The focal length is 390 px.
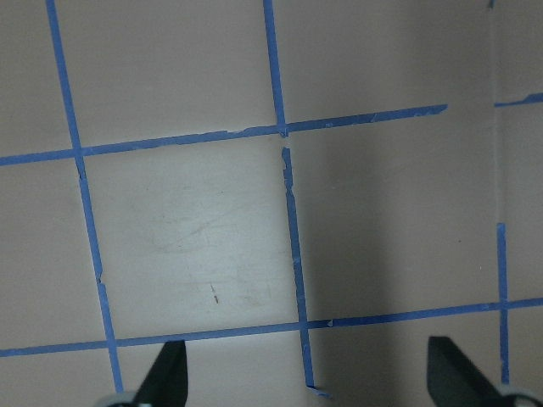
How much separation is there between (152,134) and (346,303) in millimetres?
306

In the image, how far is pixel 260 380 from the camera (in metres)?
0.50

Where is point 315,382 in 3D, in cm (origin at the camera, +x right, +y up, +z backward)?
(5.2, -22.4, -49.5)

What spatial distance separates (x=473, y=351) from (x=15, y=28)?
659 mm

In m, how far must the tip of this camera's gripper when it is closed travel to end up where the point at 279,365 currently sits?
0.36

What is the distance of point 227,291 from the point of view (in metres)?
0.48

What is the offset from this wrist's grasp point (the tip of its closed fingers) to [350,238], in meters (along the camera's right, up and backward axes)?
(0.079, 0.018, -0.307)

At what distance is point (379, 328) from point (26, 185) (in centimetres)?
45.8

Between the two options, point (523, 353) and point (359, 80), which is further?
point (523, 353)

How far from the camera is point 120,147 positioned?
0.46 meters

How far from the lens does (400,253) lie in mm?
468

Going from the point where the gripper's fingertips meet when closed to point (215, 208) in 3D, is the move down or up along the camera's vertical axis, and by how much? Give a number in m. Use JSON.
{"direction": "up", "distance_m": 0.054}

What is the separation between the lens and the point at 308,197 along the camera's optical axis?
0.46 meters

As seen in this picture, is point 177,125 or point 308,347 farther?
point 308,347

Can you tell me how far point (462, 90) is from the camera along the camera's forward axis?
439 millimetres

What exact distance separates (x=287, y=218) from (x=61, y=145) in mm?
277

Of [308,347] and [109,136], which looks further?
[308,347]

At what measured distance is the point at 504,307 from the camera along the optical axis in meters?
0.47

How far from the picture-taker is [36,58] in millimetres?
445

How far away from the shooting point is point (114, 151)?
459 millimetres

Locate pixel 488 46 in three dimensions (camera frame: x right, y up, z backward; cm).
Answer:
(23.6, 17.5, -43.1)

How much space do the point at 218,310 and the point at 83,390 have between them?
208 mm

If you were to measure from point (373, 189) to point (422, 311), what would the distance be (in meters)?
0.16

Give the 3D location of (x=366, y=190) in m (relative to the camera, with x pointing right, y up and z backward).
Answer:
(0.108, 0.017, -0.458)

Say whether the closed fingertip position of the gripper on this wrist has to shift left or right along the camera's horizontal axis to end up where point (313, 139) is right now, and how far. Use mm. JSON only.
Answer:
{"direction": "right", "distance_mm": 33}
